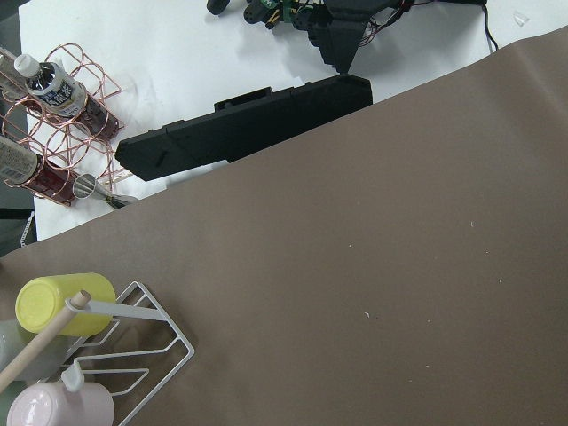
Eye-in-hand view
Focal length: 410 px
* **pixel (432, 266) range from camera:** 0.489 meters
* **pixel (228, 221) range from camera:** 0.571 meters
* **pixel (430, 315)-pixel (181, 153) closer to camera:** pixel (430, 315)
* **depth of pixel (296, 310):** 0.513 meters
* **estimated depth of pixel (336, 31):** 0.602 meters
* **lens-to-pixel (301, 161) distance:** 0.570 meters
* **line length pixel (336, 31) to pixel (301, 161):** 0.203 meters
